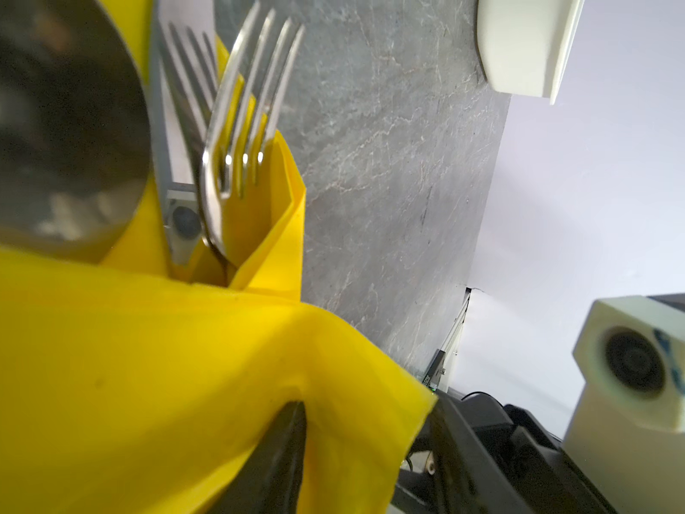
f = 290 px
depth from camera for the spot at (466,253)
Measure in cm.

45.9

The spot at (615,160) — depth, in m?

0.448

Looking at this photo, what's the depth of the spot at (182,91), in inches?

2.6

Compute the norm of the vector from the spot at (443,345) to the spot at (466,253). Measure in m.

0.156

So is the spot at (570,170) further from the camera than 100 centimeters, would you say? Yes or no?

No

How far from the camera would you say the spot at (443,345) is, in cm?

49.7

